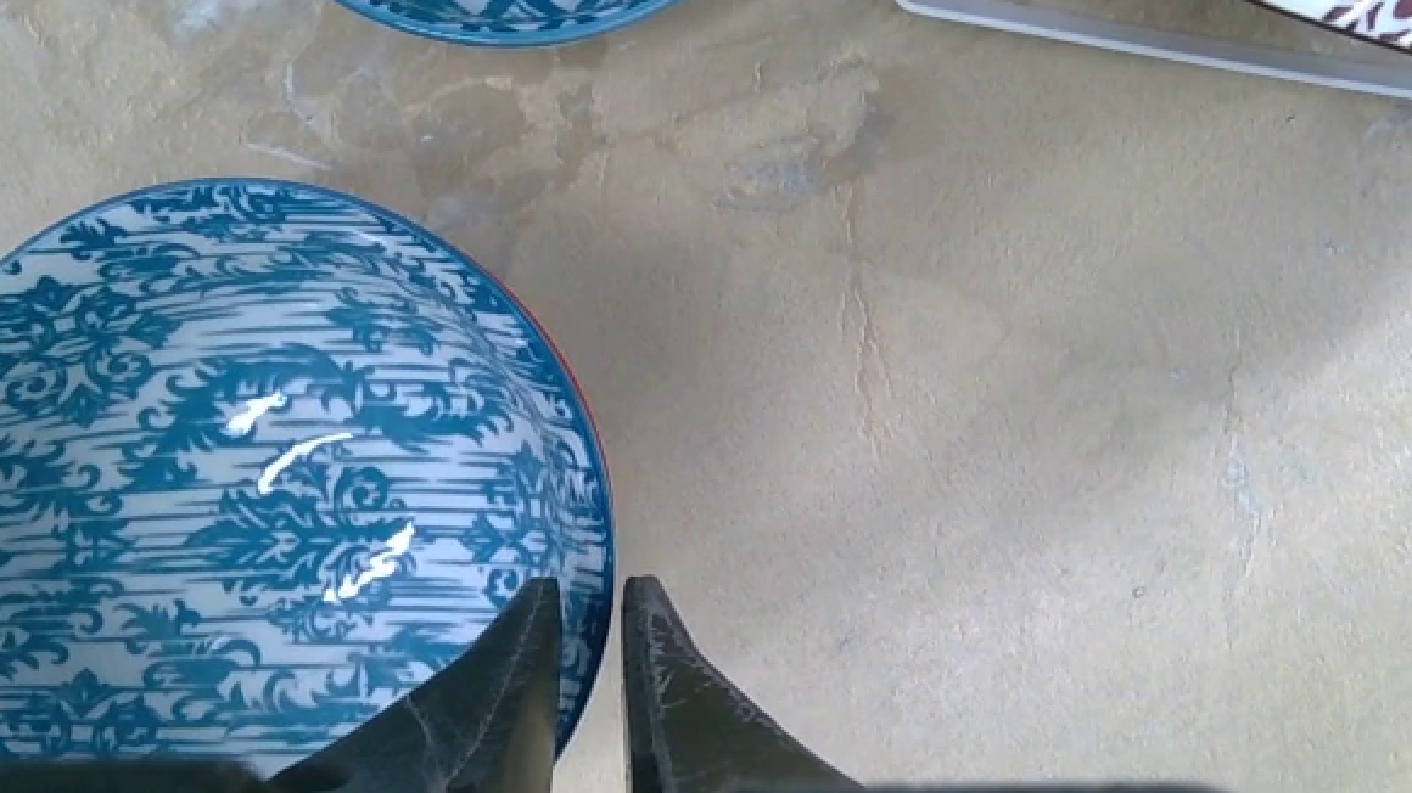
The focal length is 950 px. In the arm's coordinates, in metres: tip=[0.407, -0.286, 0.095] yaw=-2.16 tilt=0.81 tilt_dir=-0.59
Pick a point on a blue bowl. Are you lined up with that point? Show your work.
Blue bowl: at (222, 480)
Where the gripper would land if lowered vertically: (592, 598)
Error right in the image ≈ -0.070 m
Error up in the image ≈ 0.016 m
Image right, in the arm's axes = (cos(yaw), sin(yaw)) = (cos(-2.16), sin(-2.16)) = (-0.556, -0.831)
Image up, in the arm's axes = (-sin(yaw), cos(yaw)) = (0.831, -0.556)
Move = error right · image right + error up · image up = -0.070 · (-0.556, -0.831) + 0.016 · (0.831, -0.556) = (0.052, 0.049) m
Goal = tip + move = (0.407, -0.286) + (0.052, 0.049) = (0.459, -0.237) m
Distance to move = √(0.052² + 0.049²) = 0.071 m
Lined up (within 0.02 m)? 0.071 ≥ 0.02, so no
